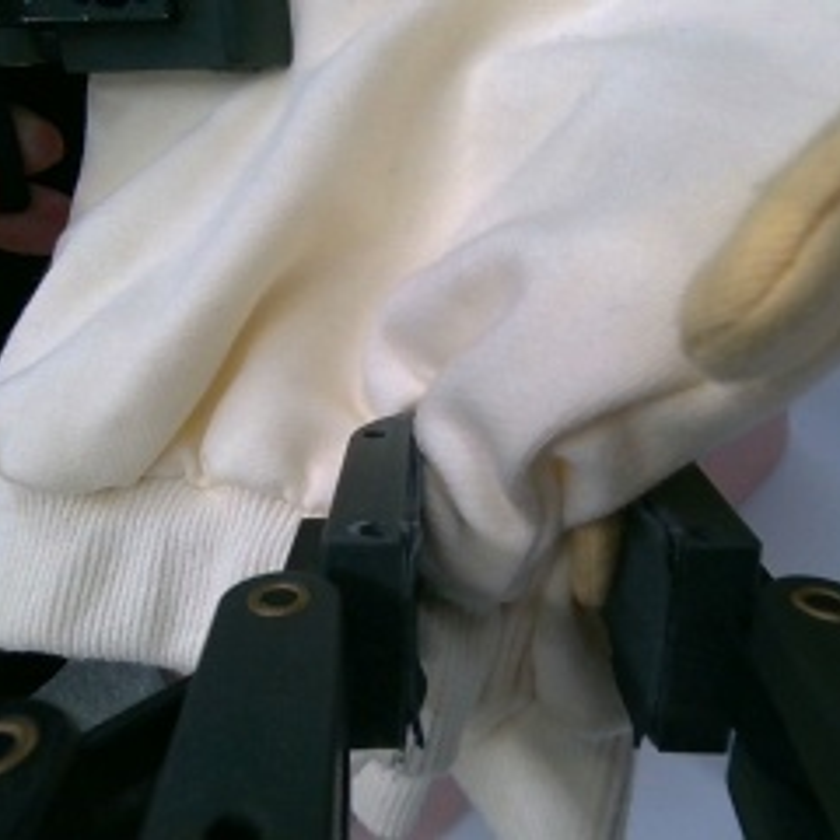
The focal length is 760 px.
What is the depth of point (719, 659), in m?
0.074
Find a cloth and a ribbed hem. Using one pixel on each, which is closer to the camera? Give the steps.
Cloth: at (561, 218), depth ≈ 8.4 cm
Ribbed hem: at (106, 568), depth ≈ 11.7 cm
Comparison: 8.4 < 11.7
Answer: cloth
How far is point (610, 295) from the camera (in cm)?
7.9
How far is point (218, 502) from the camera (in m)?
0.117
